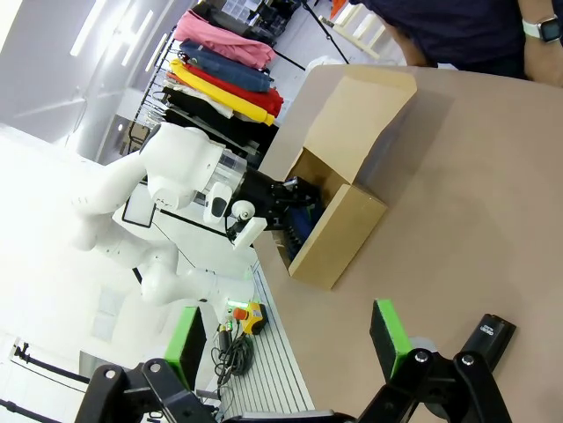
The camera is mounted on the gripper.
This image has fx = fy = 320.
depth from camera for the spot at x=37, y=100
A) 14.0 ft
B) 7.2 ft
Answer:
B
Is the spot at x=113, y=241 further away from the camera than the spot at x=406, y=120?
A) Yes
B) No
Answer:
A
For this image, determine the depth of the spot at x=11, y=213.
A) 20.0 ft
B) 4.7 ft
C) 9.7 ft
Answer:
B
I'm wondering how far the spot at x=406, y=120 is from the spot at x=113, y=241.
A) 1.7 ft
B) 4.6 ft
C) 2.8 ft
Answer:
C
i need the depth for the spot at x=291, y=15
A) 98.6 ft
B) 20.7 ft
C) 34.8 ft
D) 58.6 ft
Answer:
B
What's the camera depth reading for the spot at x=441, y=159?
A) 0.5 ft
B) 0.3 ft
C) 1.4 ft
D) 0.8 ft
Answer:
C
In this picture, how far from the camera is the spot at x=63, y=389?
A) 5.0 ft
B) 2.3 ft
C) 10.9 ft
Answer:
A
